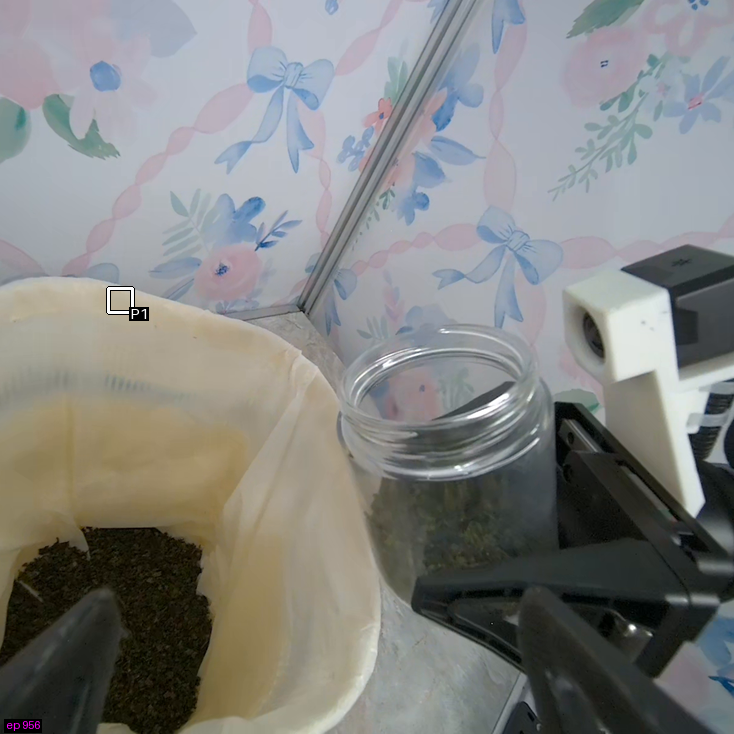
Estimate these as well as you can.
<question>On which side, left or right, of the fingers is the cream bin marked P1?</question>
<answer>left</answer>
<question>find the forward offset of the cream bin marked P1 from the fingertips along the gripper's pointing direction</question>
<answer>Looks like 214 millimeters.</answer>
